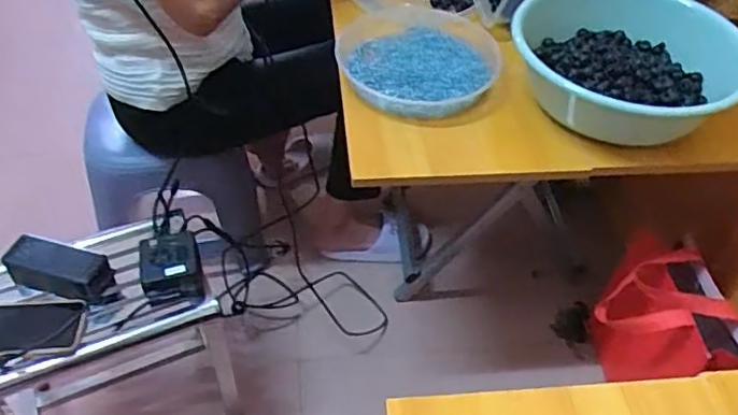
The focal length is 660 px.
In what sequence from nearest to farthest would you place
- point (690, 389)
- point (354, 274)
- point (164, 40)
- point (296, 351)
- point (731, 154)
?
point (690, 389), point (731, 154), point (164, 40), point (296, 351), point (354, 274)

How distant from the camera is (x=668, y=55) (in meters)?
0.918

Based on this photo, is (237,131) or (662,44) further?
(237,131)

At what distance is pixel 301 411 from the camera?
3.539ft

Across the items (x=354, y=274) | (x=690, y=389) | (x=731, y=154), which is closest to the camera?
(x=690, y=389)

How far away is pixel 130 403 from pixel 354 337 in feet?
1.260

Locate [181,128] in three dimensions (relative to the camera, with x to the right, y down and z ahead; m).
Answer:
(-0.297, -0.125, 1.036)

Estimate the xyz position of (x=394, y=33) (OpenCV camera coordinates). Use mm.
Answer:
(38, -258, 972)

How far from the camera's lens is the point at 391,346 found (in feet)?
3.826

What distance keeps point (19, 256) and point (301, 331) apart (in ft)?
1.607

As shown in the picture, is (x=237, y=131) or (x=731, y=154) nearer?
(x=731, y=154)

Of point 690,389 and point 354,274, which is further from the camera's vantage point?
point 354,274

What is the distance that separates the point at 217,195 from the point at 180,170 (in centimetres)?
8.6

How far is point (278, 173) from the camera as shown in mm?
1427

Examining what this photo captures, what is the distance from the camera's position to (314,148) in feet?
4.811

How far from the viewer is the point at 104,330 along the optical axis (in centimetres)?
84.0

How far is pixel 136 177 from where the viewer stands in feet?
3.630

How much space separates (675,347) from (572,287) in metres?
0.366

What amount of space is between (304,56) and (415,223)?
47.4 centimetres

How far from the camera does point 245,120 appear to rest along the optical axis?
1.011 meters

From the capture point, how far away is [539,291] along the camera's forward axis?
4.277 feet

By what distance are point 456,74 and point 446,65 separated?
30 mm

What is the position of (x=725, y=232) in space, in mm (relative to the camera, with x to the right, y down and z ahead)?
(596, 42, 1095)
